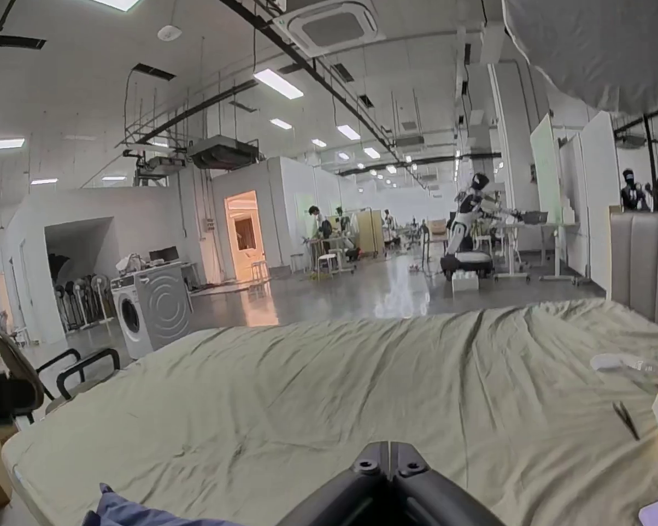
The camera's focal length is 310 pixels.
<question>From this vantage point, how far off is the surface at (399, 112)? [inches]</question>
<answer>290.1 inches, roughly.</answer>
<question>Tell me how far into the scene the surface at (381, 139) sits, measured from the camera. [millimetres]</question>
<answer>The depth is 7403 millimetres.</answer>
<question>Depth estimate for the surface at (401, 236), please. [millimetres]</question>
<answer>Around 7085 millimetres.</answer>
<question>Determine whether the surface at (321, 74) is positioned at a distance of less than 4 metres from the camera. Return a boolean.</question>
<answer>false</answer>
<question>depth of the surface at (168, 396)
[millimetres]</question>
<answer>Somewhere near 779 millimetres.</answer>
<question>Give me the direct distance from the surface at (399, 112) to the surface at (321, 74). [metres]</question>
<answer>About 2.914 metres, straight-line.</answer>
